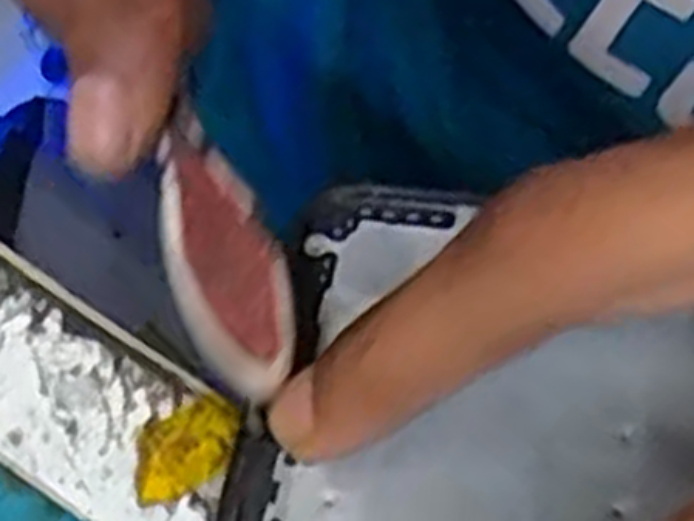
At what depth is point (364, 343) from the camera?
13.6 centimetres

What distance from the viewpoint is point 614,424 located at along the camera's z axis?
0.150 m

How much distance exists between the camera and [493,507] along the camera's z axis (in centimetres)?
14.4

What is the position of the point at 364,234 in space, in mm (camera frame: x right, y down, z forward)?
(2, -4, 168)

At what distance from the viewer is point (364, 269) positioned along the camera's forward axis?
16.6 cm

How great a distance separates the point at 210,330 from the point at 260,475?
19 millimetres

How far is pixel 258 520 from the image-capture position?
14.6cm

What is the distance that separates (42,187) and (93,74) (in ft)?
1.223

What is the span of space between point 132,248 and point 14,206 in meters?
0.056

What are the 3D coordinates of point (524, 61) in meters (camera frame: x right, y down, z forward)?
(0.049, -0.055, 0.348)

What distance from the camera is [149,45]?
14.9cm

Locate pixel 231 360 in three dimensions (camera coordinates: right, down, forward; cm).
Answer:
(-1.4, 1.3, 14.9)

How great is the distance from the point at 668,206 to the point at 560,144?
237 millimetres

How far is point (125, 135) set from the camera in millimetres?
151

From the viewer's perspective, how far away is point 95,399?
0.155 meters

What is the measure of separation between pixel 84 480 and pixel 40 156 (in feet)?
1.257

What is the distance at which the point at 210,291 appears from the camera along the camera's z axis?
0.150 meters

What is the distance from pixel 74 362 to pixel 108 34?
0.043 metres
